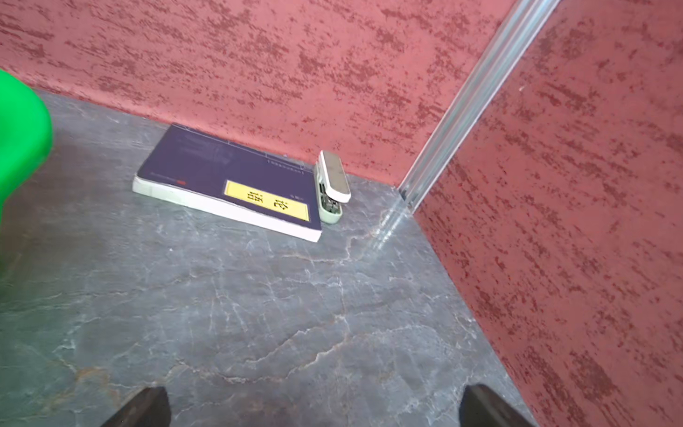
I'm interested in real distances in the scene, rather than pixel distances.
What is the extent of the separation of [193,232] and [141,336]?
103mm

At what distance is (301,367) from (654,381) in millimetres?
303

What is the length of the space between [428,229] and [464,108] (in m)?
0.185

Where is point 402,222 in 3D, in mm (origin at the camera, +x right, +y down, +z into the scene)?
(84, 13, 459)

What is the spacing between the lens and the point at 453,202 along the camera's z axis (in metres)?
0.520

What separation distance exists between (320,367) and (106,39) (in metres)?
0.402

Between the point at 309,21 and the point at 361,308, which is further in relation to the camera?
the point at 309,21

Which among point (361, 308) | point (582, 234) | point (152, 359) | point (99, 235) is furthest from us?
point (582, 234)

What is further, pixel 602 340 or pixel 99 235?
pixel 602 340

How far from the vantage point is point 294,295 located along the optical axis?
0.268m

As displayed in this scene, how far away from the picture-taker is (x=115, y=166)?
28.5cm

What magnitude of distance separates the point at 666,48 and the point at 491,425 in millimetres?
407

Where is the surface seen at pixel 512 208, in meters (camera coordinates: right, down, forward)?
(0.217, -0.005, 0.431)

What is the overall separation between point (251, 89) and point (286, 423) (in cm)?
37.4

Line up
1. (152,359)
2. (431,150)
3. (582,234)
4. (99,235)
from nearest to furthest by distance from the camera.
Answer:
(152,359) < (99,235) < (582,234) < (431,150)

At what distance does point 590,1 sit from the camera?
396mm

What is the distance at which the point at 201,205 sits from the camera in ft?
0.956

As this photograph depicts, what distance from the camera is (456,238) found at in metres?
0.503

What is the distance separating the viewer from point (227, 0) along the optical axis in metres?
0.357

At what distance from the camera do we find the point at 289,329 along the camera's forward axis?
0.241 metres

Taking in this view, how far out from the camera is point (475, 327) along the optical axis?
35.4cm

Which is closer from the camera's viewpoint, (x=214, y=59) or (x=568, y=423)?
(x=568, y=423)

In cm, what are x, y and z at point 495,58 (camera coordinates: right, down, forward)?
(21.1, -20.1, 47.3)
